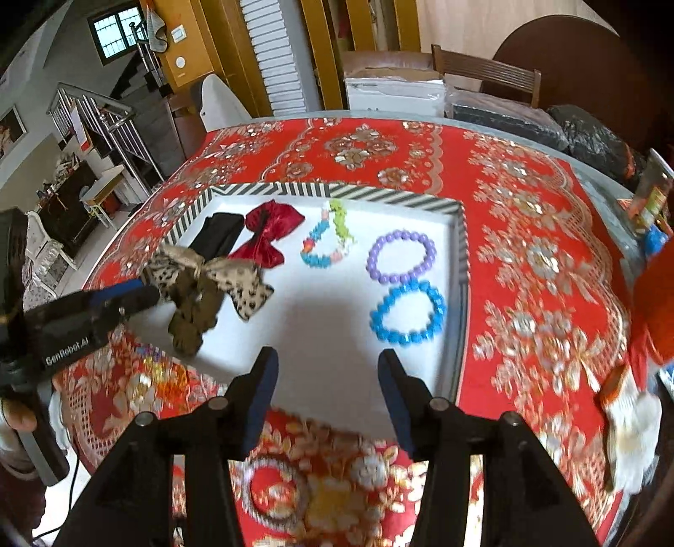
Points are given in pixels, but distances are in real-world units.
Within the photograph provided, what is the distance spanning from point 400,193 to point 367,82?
0.485 m

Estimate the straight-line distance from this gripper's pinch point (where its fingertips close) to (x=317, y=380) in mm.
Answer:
73

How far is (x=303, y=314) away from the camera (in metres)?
0.227

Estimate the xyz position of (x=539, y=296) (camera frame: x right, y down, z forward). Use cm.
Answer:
(21.5, 0.9, 19.3)

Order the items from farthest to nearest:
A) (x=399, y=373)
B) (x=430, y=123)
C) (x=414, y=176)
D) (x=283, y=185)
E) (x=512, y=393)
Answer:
(x=430, y=123) → (x=414, y=176) → (x=283, y=185) → (x=512, y=393) → (x=399, y=373)

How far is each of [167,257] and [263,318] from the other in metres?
0.123

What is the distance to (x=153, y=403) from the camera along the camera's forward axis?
198mm

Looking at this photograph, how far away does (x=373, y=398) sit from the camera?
177 mm

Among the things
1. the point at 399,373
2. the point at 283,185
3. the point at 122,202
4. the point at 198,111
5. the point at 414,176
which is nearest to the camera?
the point at 399,373

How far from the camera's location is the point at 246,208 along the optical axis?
32.9cm

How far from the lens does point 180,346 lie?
0.694 feet

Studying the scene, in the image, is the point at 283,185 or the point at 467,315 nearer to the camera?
the point at 467,315

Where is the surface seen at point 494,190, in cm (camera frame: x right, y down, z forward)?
(23.5, -13.5, 28.4)

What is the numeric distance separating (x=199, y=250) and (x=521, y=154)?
1.830 ft

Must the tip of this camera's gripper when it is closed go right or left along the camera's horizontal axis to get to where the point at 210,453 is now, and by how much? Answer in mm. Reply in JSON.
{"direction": "left", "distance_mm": 32}

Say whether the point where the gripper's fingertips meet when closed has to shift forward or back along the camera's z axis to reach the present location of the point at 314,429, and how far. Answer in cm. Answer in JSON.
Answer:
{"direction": "forward", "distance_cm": 4.3}

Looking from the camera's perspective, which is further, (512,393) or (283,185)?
(283,185)

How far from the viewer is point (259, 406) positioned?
86 millimetres

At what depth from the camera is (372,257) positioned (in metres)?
0.242

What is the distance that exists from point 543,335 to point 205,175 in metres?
0.582

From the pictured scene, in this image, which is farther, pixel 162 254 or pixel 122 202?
pixel 122 202

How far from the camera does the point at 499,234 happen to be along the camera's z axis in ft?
0.796

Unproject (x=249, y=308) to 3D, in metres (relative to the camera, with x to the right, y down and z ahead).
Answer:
(-0.070, 0.019, 0.230)

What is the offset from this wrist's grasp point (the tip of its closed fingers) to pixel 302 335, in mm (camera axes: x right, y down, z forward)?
(-20, 4, 87)

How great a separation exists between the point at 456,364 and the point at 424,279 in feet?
0.307

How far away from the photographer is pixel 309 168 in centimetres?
37.0

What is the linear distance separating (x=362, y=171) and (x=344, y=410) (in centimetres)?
31.1
